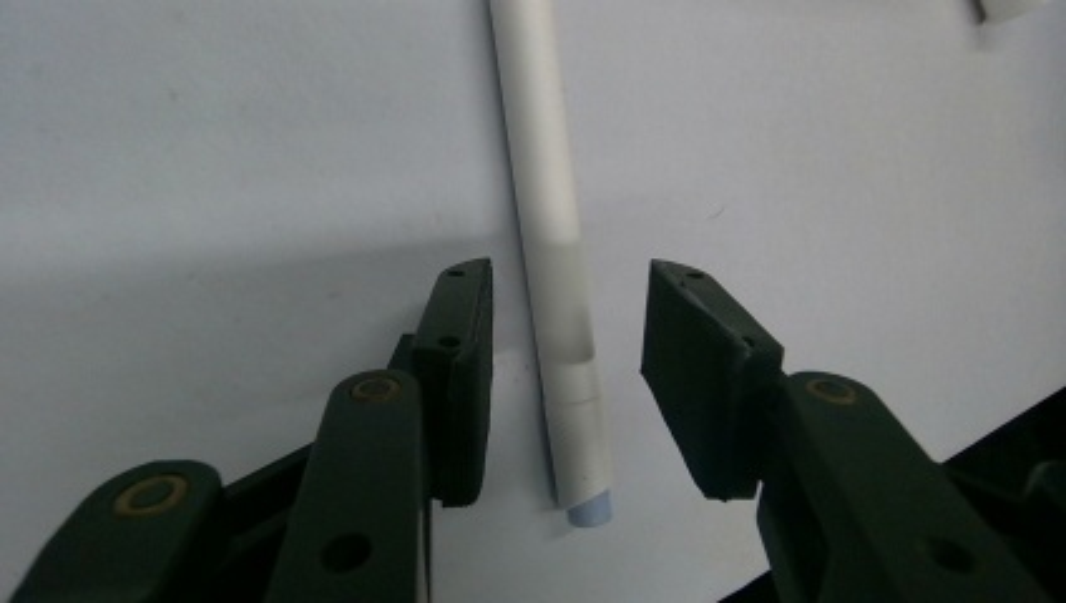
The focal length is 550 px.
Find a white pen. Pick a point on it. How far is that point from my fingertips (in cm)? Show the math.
Where the fingertips would meet: pixel (582, 333), depth ~ 11.2 cm
White pen: pixel (554, 252), depth ~ 11.8 cm
Ahead = object depth - fingertip depth = 11.8 - 11.2 = 0.6 cm
Right of the fingertips ~ -0.6 cm
Down from the fingertips ~ -1.7 cm
Distance = sqrt(ahead**2 + right**2 + down**2) = sqrt(0.6**2 + (-0.6)**2 + (-1.7)**2) = 1.9 cm
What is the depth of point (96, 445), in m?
0.085
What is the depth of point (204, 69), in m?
0.092
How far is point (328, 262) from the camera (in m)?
0.101
